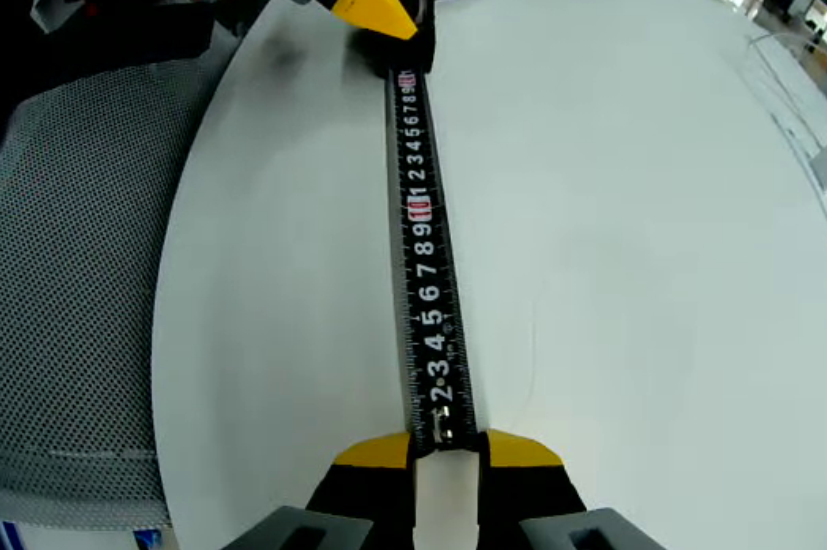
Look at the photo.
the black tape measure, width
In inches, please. The black tape measure has a width of 0.9 inches.
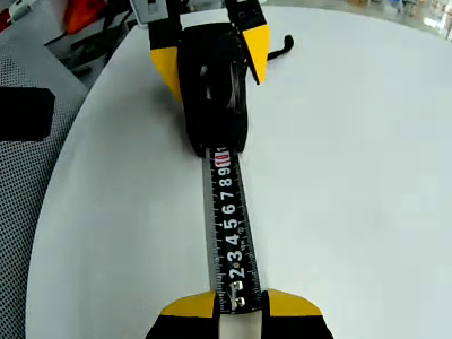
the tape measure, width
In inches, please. The tape measure has a width of 0.9 inches.
